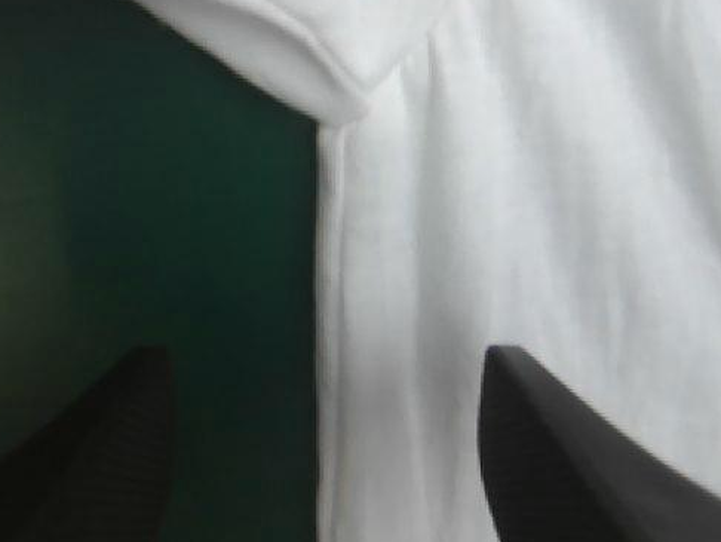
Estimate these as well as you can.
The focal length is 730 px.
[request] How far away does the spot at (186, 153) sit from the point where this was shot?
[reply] approx. 0.137 metres
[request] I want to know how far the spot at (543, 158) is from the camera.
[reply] approx. 0.144 metres
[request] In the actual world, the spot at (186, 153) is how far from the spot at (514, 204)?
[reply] approx. 0.065 metres
